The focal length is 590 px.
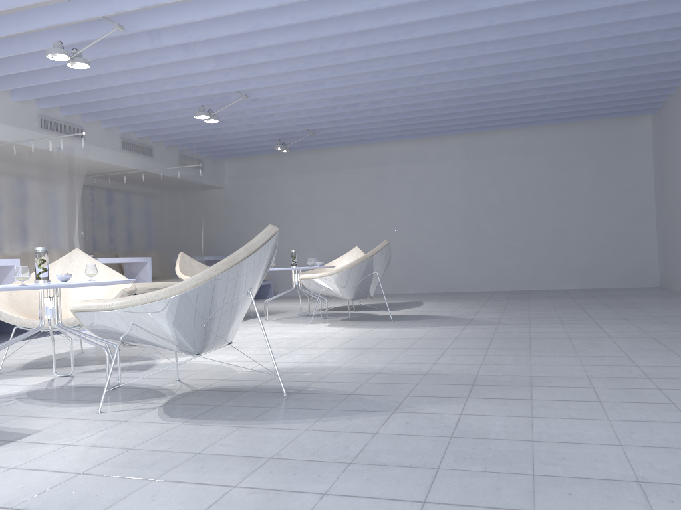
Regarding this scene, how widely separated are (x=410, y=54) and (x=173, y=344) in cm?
425

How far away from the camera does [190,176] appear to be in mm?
8035

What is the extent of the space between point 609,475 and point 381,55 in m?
4.63

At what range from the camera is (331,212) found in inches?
399

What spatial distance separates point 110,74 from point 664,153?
22.8 ft

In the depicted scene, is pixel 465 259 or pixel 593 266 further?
pixel 465 259

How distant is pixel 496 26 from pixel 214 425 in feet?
14.3

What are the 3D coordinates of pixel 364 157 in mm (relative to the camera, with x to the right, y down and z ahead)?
(410, -1645, 9959)

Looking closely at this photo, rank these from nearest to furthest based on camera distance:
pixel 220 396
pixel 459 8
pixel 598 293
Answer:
pixel 220 396, pixel 459 8, pixel 598 293

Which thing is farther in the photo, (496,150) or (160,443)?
(496,150)

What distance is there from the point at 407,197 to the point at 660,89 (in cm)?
392

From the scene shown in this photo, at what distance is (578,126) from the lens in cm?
893

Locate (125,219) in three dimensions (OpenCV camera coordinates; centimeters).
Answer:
(-305, -50, 836)

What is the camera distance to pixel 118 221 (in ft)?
27.5

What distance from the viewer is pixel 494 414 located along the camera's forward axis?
84.7 inches

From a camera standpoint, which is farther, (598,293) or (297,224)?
(297,224)

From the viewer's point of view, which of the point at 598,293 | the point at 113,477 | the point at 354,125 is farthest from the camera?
the point at 354,125

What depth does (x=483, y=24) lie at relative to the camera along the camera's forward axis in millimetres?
4832

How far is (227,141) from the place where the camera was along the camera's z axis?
9069 mm

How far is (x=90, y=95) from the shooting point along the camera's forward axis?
6444mm

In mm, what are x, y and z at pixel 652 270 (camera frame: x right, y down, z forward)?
(4572, 229, 8635)

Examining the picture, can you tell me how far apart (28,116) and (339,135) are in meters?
4.18

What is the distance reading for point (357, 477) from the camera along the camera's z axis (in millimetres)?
1580
